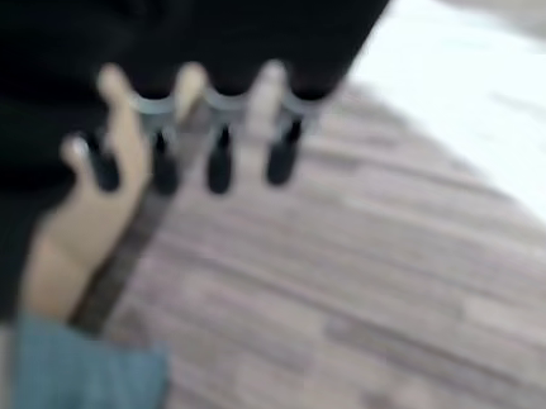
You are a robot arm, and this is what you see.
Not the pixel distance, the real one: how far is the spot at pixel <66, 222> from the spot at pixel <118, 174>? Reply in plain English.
Straight-line distance, the spot at pixel <66, 222> to the spot at pixel <118, 174>: 463 mm.
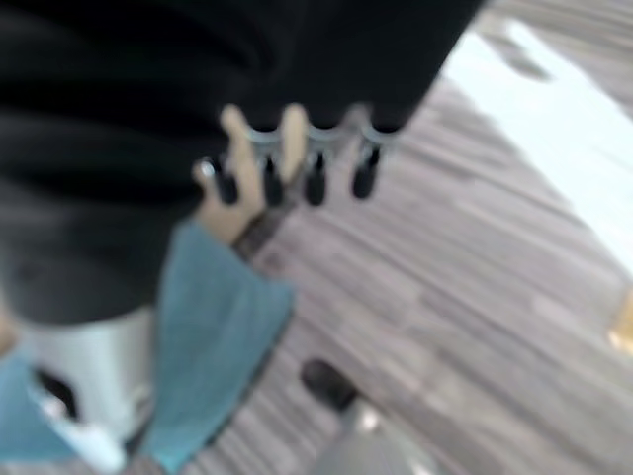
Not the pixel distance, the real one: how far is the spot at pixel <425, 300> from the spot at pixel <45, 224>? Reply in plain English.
Straight-line distance, the spot at pixel <425, 300> to the spot at pixel <45, 224>: 611 mm.
